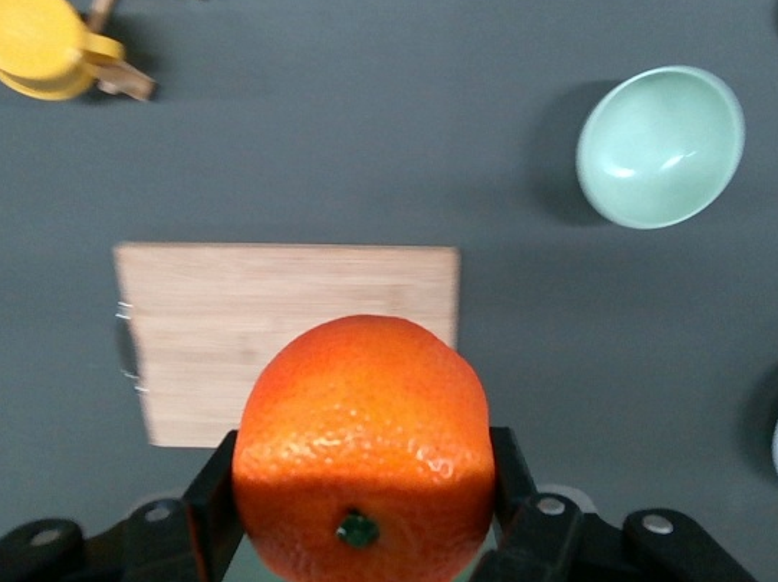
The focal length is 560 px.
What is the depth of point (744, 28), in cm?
48.1
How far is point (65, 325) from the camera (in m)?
0.584
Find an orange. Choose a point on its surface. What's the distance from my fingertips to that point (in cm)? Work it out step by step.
Where the fingertips would meet: pixel (371, 476), depth ~ 16.4 cm
Orange: pixel (365, 469), depth ~ 11.8 cm
Ahead = object depth - fingertip depth = 11.8 - 16.4 = -4.6 cm
Right of the fingertips ~ 0.2 cm
Down from the fingertips ~ -1.9 cm
Straight-line distance = sqrt(ahead**2 + right**2 + down**2) = sqrt((-4.6)**2 + 0.2**2 + (-1.9)**2) = 5.0 cm
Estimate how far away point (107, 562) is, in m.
0.106
